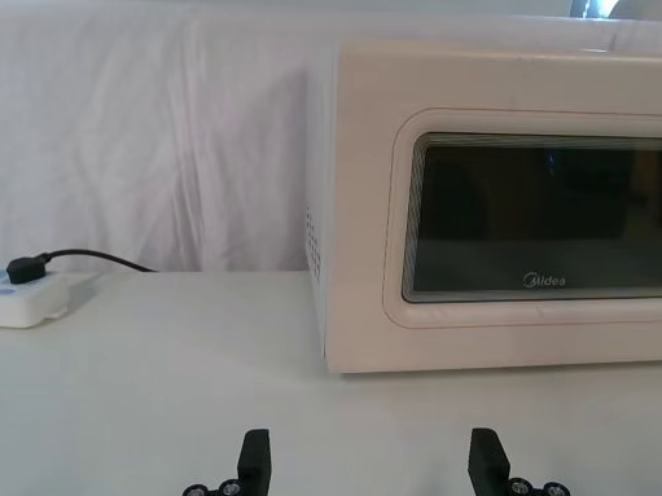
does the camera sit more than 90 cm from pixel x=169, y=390 no
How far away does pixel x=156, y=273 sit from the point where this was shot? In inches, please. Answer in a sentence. Pixel x=156, y=273 has a depth from the camera of 24.1 in.
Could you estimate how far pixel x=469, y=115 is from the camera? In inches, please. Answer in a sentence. The distance between the lens and pixel x=469, y=115 is 13.0 in.
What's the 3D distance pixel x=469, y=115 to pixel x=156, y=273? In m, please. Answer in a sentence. The 3D distance between pixel x=469, y=115 and pixel x=156, y=273 comes to 0.425 m.
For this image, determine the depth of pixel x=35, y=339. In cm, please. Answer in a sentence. Pixel x=35, y=339 sits 45.9 cm from the camera.
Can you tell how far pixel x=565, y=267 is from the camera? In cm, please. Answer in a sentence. The range from the camera to pixel x=565, y=267 is 38.8 cm.
